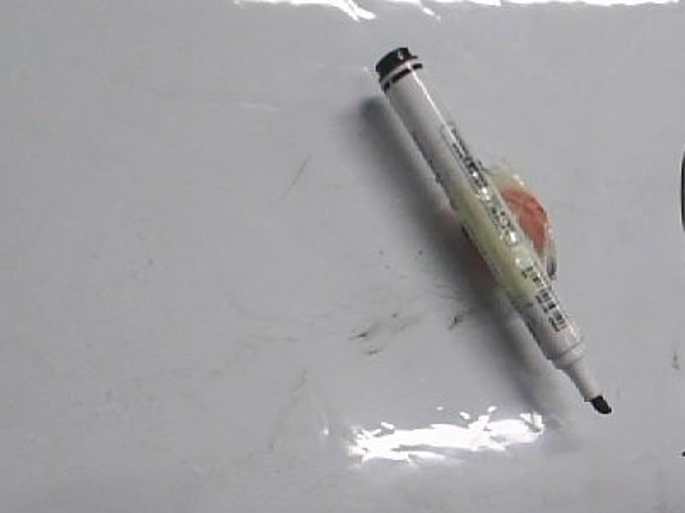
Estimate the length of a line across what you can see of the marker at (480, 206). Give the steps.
True size: about 13.5 cm
Edge pixels: (387, 55), (606, 412)
Size in the image = sqrt((606 - 387)^2 + (412 - 55)^2) = 419 px
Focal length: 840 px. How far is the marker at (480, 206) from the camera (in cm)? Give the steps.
Distance = focal length * true size / size in the image = 840 * 13.5 / 419 = 27.1 cm
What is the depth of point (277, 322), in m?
0.27
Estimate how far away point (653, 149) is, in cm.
31.3
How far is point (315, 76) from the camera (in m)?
0.28
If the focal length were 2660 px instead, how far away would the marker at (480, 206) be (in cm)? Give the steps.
Distance = focal length * true size / size in the image = 2660 * 13.5 / 419 = 85.7 cm
